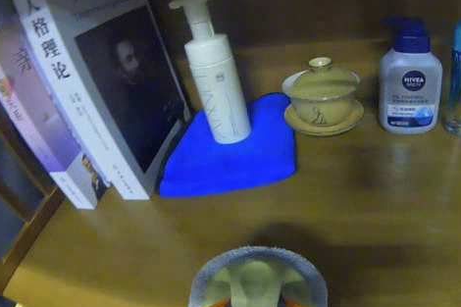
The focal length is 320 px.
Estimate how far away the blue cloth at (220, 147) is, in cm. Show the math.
Actual size ≈ 12.9 cm
Endpoints: (169, 157), (293, 134)
Apparent size = √((293 − 169)² + (157 − 134)²) = 126 px
Depth = focal length × actual size ÷ apparent size = 320 × 12.9 ÷ 126 = 32.8 cm
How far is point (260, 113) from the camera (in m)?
0.373
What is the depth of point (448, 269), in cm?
19.3
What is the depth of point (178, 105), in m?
0.382
